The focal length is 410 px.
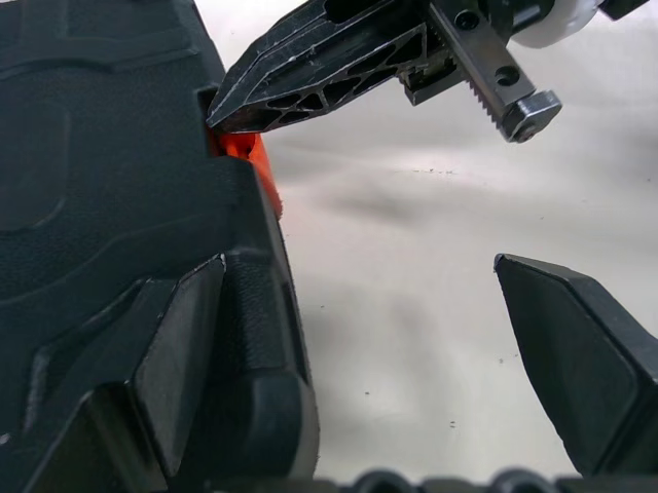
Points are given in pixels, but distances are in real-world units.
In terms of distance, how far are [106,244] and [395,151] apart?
13.5 centimetres

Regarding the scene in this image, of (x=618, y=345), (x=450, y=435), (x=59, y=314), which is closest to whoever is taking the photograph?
(x=618, y=345)

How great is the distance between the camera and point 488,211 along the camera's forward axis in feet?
0.577

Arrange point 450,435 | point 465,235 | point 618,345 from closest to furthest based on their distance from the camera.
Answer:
point 618,345 < point 450,435 < point 465,235

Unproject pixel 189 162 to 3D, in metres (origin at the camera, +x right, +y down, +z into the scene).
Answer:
(-0.043, -0.027, 0.124)

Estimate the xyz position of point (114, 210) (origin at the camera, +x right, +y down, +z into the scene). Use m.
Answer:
(-0.062, -0.011, 0.116)

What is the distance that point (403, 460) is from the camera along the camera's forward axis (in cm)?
12.6

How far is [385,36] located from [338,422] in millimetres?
122

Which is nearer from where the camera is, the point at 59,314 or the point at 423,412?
the point at 59,314

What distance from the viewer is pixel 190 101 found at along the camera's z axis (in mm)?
138

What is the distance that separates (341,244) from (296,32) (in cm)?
8.1

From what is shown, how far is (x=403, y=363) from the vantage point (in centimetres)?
14.3

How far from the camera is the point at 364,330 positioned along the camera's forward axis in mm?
150

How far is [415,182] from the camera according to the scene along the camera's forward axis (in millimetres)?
185

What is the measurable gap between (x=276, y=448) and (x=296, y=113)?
0.100m

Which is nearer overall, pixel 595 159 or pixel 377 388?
pixel 377 388

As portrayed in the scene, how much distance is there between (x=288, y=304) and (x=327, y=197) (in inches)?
3.38

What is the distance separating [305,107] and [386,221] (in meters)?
0.064

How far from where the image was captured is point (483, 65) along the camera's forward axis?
0.103m

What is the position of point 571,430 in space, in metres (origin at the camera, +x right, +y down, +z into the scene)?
(0.045, 0.034, 0.074)

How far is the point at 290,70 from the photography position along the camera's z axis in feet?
0.405

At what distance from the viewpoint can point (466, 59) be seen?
0.345 feet

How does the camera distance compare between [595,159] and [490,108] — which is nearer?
[490,108]
